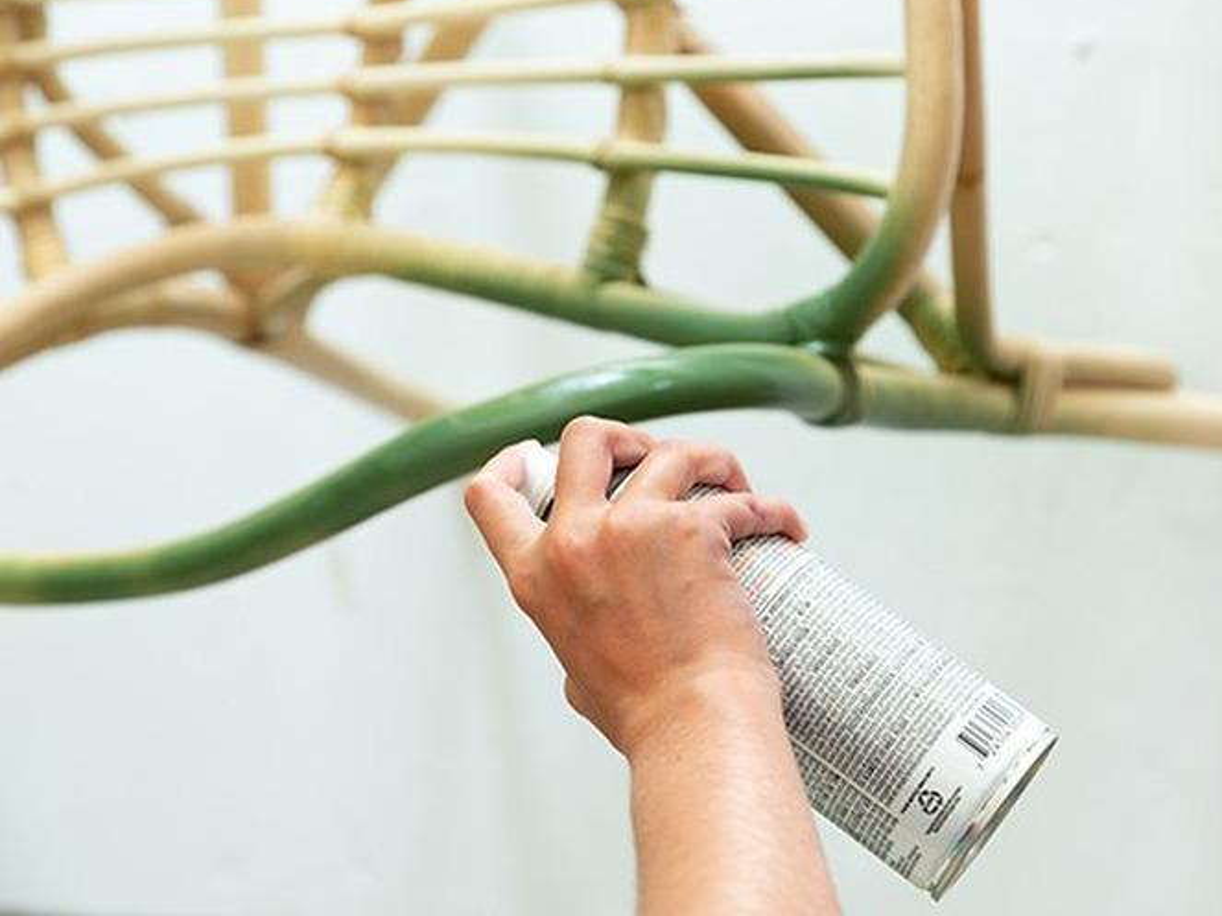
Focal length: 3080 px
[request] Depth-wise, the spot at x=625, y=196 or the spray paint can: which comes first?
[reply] The spray paint can
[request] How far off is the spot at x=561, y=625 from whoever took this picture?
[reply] Around 95.2 cm
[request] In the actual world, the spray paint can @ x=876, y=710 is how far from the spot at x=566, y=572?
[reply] Around 11.2 cm
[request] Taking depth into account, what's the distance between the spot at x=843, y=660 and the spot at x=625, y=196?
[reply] Around 45.4 cm
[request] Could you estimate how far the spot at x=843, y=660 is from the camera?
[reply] Around 98.3 cm
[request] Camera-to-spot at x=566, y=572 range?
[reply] Around 94.4 cm
